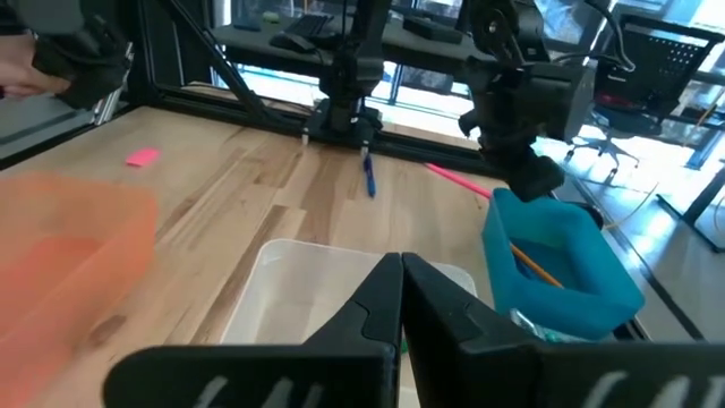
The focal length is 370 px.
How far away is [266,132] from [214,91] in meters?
0.184

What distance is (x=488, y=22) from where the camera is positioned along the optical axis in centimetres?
41.8

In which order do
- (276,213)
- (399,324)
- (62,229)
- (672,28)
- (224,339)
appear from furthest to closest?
(672,28) → (276,213) → (62,229) → (224,339) → (399,324)

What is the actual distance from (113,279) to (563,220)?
1.746ft

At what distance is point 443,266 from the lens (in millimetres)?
339

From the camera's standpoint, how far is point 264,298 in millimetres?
329

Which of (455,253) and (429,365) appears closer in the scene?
(429,365)

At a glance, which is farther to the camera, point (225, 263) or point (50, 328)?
point (225, 263)

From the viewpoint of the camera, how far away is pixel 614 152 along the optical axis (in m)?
3.367

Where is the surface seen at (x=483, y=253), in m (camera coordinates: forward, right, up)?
(0.478, 0.148, -0.063)

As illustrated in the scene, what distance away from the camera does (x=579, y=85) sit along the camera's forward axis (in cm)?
39.5

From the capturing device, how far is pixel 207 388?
3.6cm

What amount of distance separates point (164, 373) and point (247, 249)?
15.16 inches

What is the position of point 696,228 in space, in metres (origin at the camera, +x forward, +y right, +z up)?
(2.650, 2.379, -0.171)

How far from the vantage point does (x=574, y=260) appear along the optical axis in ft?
1.568

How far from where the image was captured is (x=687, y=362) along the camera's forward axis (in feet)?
0.114

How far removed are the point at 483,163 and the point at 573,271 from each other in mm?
276

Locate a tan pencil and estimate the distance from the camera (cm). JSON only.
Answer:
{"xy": [532, 263], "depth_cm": 47.0}
